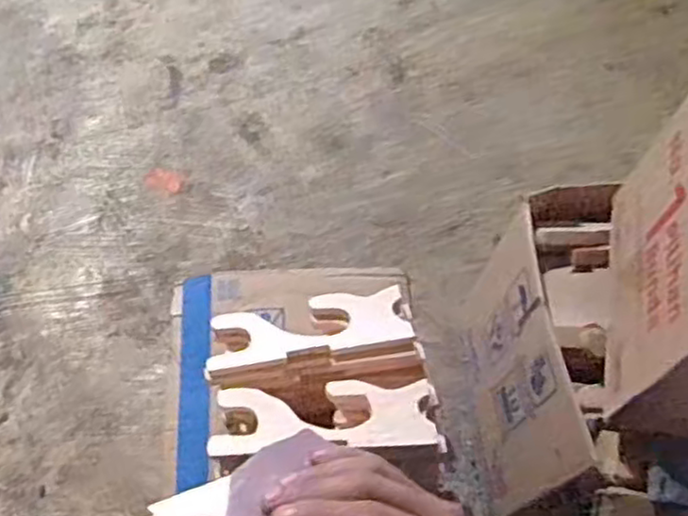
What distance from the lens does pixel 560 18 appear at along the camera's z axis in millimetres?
1327

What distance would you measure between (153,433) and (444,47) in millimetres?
797

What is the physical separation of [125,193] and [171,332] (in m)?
0.253

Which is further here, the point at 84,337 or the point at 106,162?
the point at 106,162

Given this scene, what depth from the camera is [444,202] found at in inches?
43.33

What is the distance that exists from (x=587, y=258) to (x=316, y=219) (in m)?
0.416

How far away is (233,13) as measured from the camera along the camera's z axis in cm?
124.8

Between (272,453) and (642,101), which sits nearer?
(272,453)

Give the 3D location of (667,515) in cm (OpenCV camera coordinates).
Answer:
(25.2, 20.7, 57.7)

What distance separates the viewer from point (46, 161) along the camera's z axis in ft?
3.406

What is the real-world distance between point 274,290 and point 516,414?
367 mm

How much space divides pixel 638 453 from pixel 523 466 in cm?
13.0

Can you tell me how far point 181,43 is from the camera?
1.193m

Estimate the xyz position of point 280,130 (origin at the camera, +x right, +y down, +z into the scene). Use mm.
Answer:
(-105, -196, 1116)

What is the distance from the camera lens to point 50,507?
75.5 centimetres

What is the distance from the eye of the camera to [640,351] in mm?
566

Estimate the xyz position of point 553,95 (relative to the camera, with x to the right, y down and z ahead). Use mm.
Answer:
(315, -245, 1181)

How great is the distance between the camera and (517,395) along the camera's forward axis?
0.711m

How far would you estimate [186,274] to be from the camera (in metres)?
0.949

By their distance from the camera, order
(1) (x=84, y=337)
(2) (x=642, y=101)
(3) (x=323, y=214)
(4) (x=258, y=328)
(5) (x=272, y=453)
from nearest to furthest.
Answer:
1. (5) (x=272, y=453)
2. (4) (x=258, y=328)
3. (1) (x=84, y=337)
4. (3) (x=323, y=214)
5. (2) (x=642, y=101)

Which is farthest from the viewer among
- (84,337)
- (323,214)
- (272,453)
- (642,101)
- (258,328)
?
(642,101)

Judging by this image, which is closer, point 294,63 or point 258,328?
point 258,328

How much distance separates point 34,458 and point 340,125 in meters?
0.674
